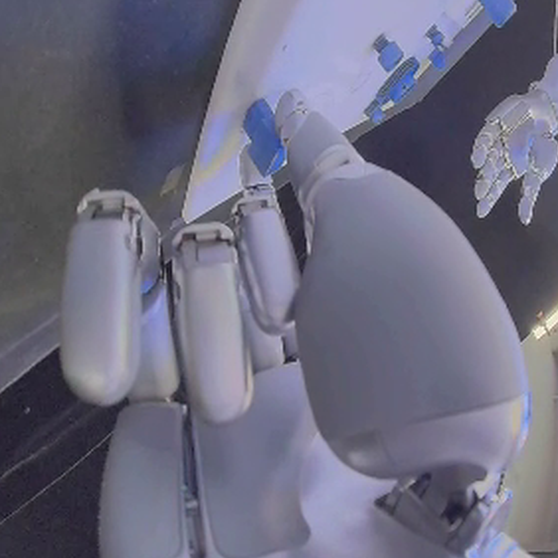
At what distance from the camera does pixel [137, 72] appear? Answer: Close to 0.069 metres.
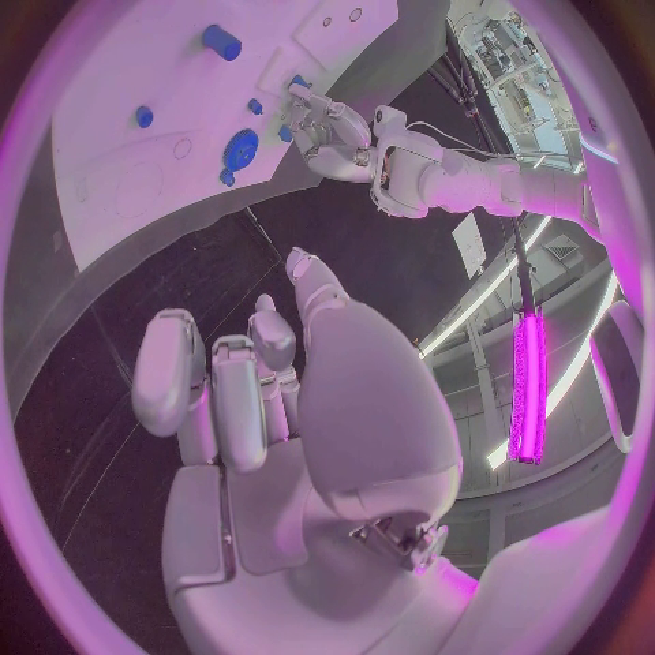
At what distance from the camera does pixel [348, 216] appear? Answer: Close to 1.020 metres.
